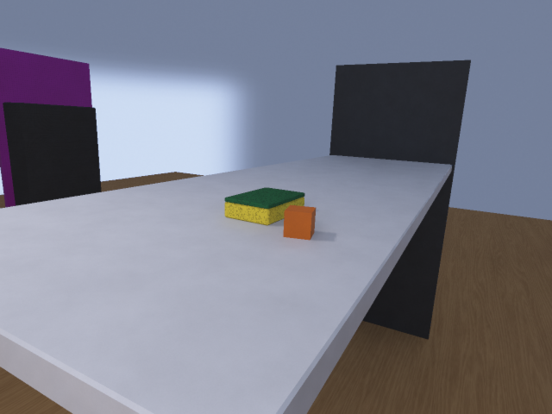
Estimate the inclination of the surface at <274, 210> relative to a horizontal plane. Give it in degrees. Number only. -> 88
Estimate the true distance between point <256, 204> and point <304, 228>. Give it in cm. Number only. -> 8.6
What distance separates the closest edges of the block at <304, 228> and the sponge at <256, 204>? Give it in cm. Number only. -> 3.0
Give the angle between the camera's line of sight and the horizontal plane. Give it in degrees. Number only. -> 13
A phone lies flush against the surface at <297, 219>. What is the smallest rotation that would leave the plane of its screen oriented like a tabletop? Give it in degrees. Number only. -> 90
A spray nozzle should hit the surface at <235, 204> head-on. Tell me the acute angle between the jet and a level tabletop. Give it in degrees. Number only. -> 3
